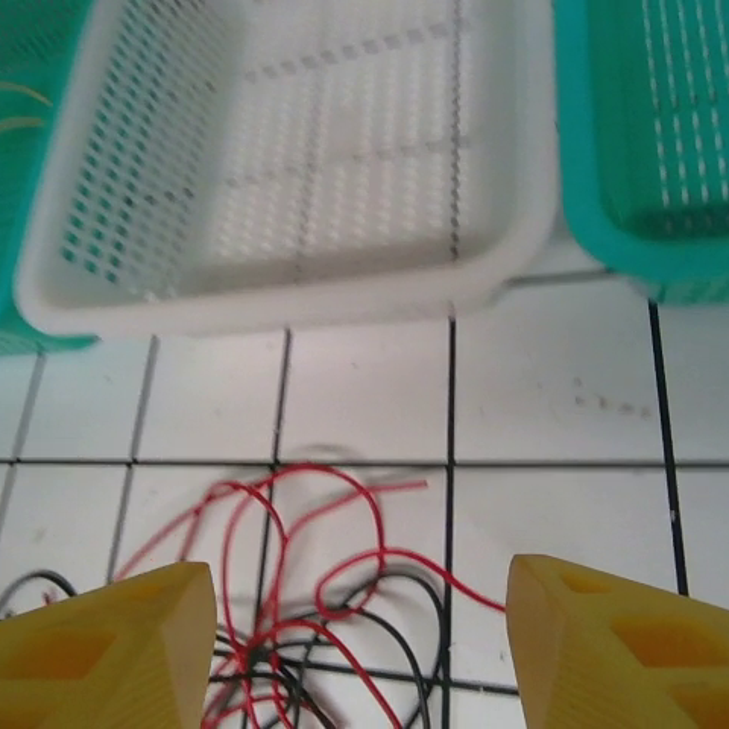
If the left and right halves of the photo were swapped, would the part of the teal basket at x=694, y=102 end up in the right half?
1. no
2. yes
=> 1.
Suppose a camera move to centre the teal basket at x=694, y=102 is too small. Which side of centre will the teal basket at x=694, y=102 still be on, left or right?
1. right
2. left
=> 1.
